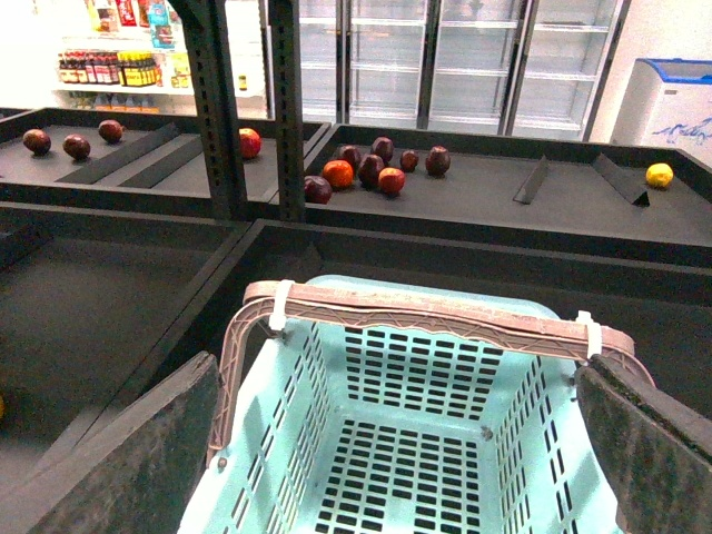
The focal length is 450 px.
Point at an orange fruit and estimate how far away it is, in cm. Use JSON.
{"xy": [337, 171], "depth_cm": 125.0}
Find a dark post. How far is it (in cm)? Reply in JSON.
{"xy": [204, 17], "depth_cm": 73.9}
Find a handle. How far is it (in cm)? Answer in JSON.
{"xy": [367, 308], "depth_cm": 30.7}
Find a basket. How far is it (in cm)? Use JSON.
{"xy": [374, 428], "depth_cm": 57.1}
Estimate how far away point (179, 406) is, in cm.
8.1
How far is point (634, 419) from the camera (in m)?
0.081
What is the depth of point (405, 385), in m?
0.558
